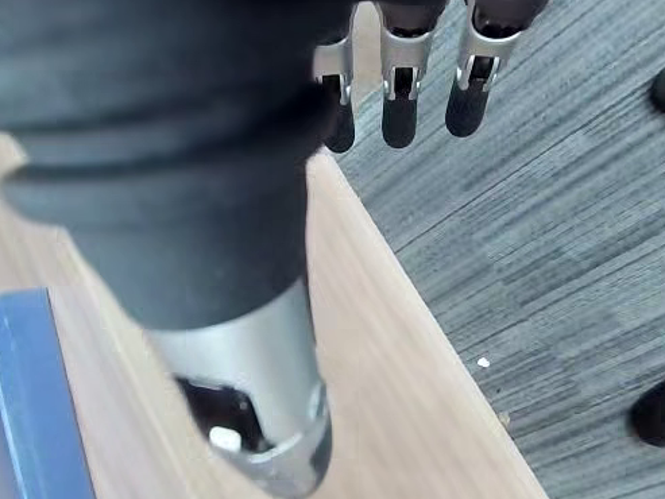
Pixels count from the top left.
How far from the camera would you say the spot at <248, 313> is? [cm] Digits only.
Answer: 6.3
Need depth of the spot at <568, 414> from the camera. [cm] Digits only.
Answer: 55.4
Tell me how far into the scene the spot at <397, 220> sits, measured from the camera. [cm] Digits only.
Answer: 63.8
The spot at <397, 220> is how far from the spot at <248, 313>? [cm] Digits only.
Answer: 58.9
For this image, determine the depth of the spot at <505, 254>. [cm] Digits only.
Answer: 57.0
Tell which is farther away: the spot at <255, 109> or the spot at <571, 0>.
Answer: spot at <571, 0>
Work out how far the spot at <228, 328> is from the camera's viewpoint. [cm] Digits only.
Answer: 6.2
